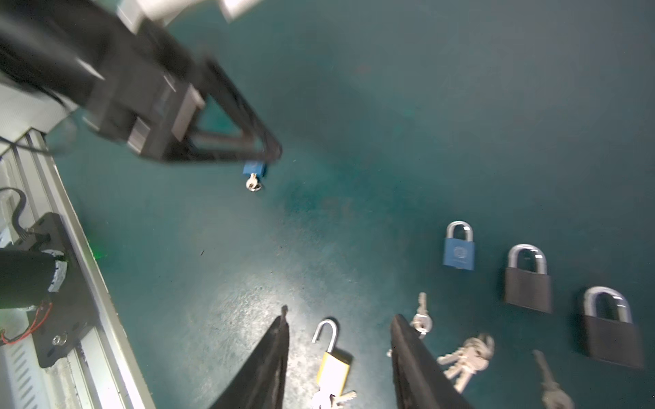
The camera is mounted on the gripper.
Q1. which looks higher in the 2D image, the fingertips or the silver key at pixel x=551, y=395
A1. the fingertips

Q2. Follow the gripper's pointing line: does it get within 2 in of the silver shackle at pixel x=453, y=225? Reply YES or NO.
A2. NO

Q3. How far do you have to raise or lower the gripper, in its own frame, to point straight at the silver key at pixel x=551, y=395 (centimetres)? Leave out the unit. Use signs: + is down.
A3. 11.8

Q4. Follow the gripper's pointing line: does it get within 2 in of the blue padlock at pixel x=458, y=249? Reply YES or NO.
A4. NO

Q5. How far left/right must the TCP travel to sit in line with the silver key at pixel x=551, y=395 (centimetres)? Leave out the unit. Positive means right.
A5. 16.2

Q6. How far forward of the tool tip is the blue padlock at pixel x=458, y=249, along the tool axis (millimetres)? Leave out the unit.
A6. 107

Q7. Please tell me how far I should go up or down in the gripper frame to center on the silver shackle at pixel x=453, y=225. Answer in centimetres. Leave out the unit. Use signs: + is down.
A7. 3.7

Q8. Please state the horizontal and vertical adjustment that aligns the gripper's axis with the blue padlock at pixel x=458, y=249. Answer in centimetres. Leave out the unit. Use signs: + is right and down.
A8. (11.1, 4.9)

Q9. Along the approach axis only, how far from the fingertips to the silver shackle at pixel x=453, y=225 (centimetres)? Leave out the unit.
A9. 12.8

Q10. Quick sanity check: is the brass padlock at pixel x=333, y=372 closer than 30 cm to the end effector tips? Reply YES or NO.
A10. YES

